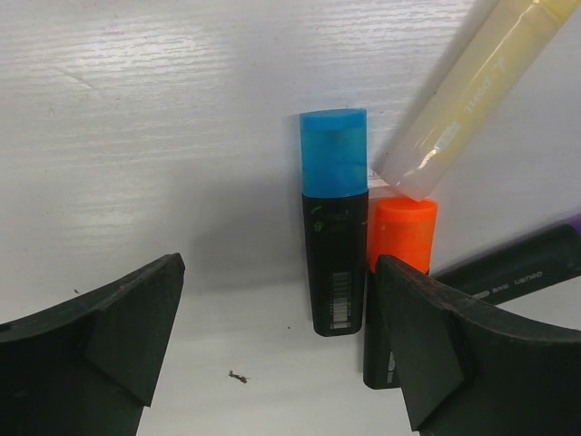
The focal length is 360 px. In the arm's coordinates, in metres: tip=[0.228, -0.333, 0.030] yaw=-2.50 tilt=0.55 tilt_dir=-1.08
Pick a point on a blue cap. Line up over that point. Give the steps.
Blue cap: at (333, 135)
Where the gripper would land: (277, 248)
Error right in the image ≈ 0.021 m
Error up in the image ≈ 0.052 m
Image right, in the arm's axes = (cos(yaw), sin(yaw)) = (cos(-2.50), sin(-2.50)) = (-0.801, -0.598)
Image up, in the arm's axes = (-sin(yaw), cos(yaw)) = (0.598, -0.801)
Move = error right × image right + error up × image up = 0.021 × (-0.801, -0.598) + 0.052 × (0.598, -0.801) = (0.014, -0.054) m
New position = tip + move = (0.228, -0.333) + (0.014, -0.054) = (0.242, -0.387) m
Length of the move = √(0.014² + (-0.054)²) = 0.056 m
Already lined up (within 0.02 m)? 0.056 ≥ 0.02, so no
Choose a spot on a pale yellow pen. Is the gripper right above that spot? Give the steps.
Pale yellow pen: at (519, 27)
Where the gripper would land: (277, 248)
Error right in the image ≈ 0.084 m
Error up in the image ≈ 0.087 m
Image right, in the arm's axes = (cos(yaw), sin(yaw)) = (cos(-2.50), sin(-2.50)) = (-0.801, -0.598)
Image up, in the arm's axes = (-sin(yaw), cos(yaw)) = (0.598, -0.801)
Move = error right × image right + error up × image up = 0.084 × (-0.801, -0.598) + 0.087 × (0.598, -0.801) = (-0.015, -0.120) m
New position = tip + move = (0.228, -0.333) + (-0.015, -0.120) = (0.213, -0.453) m
Length of the move = √((-0.015)² + (-0.120)²) = 0.121 m
Lined up (within 0.02 m)? 0.121 ≥ 0.02, so no
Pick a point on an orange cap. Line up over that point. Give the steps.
Orange cap: at (404, 224)
Where the gripper would land: (277, 248)
Error right in the image ≈ 0.053 m
Error up in the image ≈ 0.014 m
Image right, in the arm's axes = (cos(yaw), sin(yaw)) = (cos(-2.50), sin(-2.50)) = (-0.801, -0.598)
Image up, in the arm's axes = (-sin(yaw), cos(yaw)) = (0.598, -0.801)
Move = error right × image right + error up × image up = 0.053 × (-0.801, -0.598) + 0.014 × (0.598, -0.801) = (-0.034, -0.043) m
New position = tip + move = (0.228, -0.333) + (-0.034, -0.043) = (0.194, -0.376) m
Length of the move = √((-0.034)² + (-0.043)²) = 0.055 m
Already lined up (within 0.02 m)? 0.055 ≥ 0.02, so no
